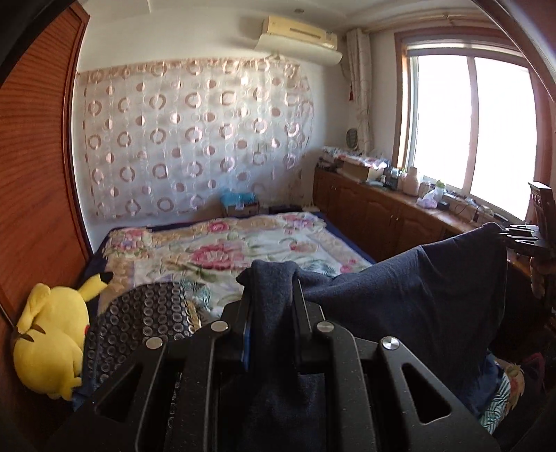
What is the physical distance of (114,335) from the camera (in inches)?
8.13

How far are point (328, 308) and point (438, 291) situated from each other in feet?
0.328

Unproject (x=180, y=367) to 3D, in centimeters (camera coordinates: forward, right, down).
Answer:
(6.0, -3.2, 4.6)

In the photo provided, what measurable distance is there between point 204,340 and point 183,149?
1.873m

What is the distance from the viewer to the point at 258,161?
192.0cm

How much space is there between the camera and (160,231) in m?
1.173

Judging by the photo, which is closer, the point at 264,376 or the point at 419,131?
the point at 264,376

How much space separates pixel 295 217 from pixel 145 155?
52.72 inches

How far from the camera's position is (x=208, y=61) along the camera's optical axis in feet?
4.411

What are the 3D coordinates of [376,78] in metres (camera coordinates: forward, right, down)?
(1.542, 1.034, -1.564)

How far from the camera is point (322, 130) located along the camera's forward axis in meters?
2.030

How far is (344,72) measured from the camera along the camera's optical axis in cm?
177.3

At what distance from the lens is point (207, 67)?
4.488ft

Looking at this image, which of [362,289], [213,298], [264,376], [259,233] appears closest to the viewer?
[264,376]

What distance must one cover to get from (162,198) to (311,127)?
5.187 ft

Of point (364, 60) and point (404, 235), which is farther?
point (364, 60)

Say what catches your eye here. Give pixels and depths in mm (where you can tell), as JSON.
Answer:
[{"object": "cluttered wooden cabinet", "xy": [399, 215], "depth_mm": 1351}, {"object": "yellow plush toy", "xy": [51, 333]}, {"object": "dark navy garment", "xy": [416, 295], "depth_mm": 129}, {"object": "patterned dark cloth", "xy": [139, 320], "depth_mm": 235}, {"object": "floral cover", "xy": [225, 250], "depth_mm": 1058}]

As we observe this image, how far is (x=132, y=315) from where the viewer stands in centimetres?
24.0
